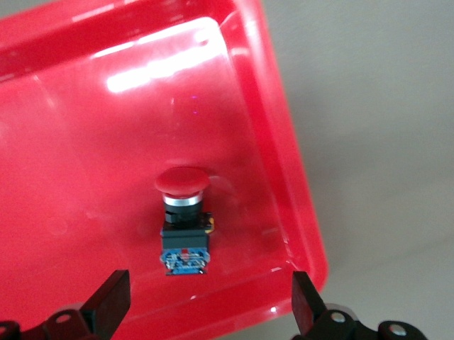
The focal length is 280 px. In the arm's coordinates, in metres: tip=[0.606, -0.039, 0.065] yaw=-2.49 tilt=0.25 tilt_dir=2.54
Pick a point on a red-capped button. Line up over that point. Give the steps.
Red-capped button: pixel (180, 182)
Where the gripper would land: (210, 240)
Offset right in the picture ≈ -0.020 m
Offset up in the picture ≈ 0.041 m
Picture right, in the arm's axes = (cos(yaw), sin(yaw)) = (cos(-2.49), sin(-2.49)) = (-0.795, -0.606)
Picture up, in the arm's axes = (-sin(yaw), cos(yaw)) = (0.606, -0.795)
Move = offset right × picture right + offset up × picture up = -0.020 × (-0.795, -0.606) + 0.041 × (0.606, -0.795) = (0.041, -0.020) m
New position = tip + move = (0.606, -0.039) + (0.041, -0.020) = (0.647, -0.059) m
Distance to move = √(0.041² + (-0.020)²) = 0.046 m
Already lined up (within 0.02 m)? 0.046 ≥ 0.02, so no
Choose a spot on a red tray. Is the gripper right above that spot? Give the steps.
Red tray: pixel (123, 91)
Where the gripper would land: (210, 240)
Offset right in the picture ≈ -0.057 m
Offset up in the picture ≈ 0.105 m
Picture right, in the arm's axes = (cos(yaw), sin(yaw)) = (cos(-2.49), sin(-2.49)) = (-0.795, -0.606)
Picture up, in the arm's axes = (-sin(yaw), cos(yaw)) = (0.606, -0.795)
Move = offset right × picture right + offset up × picture up = -0.057 × (-0.795, -0.606) + 0.105 × (0.606, -0.795) = (0.109, -0.049) m
New position = tip + move = (0.606, -0.039) + (0.109, -0.049) = (0.715, -0.088) m
Distance to move = √(0.109² + (-0.049)²) = 0.120 m
Lined up (within 0.02 m)? 0.120 ≥ 0.02, so no
